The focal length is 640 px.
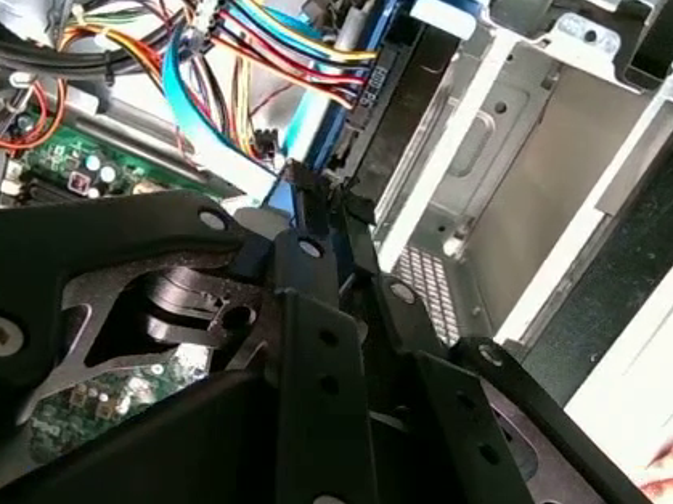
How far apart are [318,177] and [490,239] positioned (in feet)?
0.59

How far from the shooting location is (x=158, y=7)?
31.7 centimetres

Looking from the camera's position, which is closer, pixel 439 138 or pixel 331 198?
pixel 331 198

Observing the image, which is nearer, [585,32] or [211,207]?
[211,207]

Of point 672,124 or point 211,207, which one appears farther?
point 672,124

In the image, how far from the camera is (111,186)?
0.34 meters

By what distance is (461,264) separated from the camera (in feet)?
1.14

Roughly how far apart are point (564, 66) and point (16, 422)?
0.30 meters

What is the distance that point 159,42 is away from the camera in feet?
0.90

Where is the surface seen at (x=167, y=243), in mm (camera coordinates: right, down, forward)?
(-27, -1, 100)

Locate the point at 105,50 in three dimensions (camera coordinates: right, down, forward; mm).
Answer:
(-105, -91, 280)

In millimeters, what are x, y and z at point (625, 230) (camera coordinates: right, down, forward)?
(76, -6, 173)

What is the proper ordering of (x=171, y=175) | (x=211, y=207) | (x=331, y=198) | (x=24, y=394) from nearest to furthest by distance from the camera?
(x=24, y=394) < (x=211, y=207) < (x=331, y=198) < (x=171, y=175)

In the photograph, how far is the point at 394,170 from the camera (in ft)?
0.63

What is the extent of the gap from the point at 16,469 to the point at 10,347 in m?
0.01

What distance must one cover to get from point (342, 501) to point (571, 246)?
134 millimetres

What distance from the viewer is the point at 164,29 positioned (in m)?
0.28

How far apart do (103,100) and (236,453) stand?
310 mm

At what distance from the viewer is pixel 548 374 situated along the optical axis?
191 mm

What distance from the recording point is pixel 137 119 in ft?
1.13

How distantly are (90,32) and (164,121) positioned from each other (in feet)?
0.24

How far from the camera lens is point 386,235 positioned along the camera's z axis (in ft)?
0.66

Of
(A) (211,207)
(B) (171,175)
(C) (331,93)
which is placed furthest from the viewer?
(B) (171,175)
